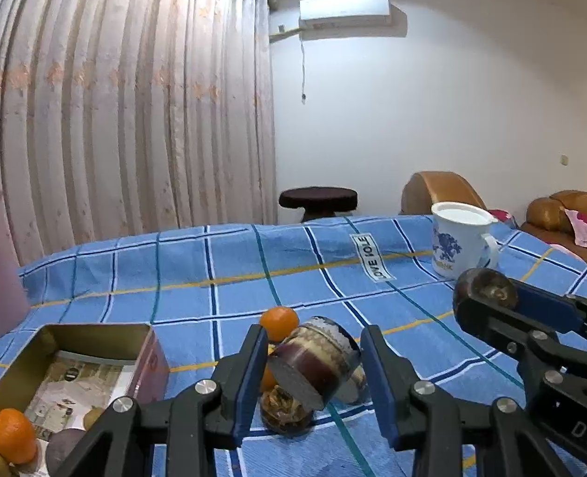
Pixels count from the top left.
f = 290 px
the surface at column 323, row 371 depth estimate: 0.3 feet
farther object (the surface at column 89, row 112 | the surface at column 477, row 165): the surface at column 477, row 165
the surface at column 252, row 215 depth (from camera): 7.8 feet
